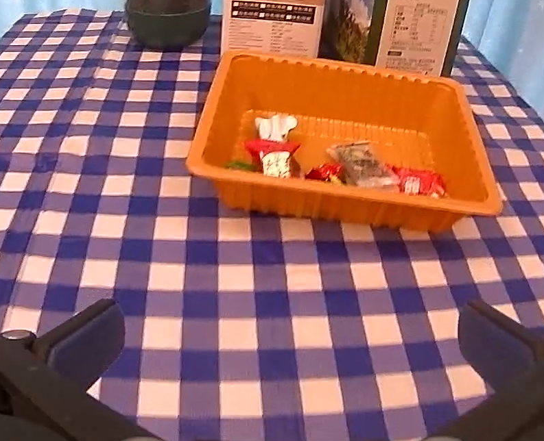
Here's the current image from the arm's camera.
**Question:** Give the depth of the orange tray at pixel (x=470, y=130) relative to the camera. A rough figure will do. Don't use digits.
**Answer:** forty-nine centimetres

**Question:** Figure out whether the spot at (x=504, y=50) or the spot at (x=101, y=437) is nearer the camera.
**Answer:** the spot at (x=101, y=437)

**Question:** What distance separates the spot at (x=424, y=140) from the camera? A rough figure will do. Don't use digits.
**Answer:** fifty-seven centimetres

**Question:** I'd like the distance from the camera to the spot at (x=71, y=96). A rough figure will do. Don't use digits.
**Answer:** fifty-eight centimetres

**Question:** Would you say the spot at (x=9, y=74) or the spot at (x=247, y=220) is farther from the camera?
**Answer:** the spot at (x=9, y=74)

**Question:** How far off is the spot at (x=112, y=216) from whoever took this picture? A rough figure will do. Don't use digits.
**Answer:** forty-five centimetres

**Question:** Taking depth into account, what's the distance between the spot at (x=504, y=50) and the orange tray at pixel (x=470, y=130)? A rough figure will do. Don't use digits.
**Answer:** fifty-seven centimetres

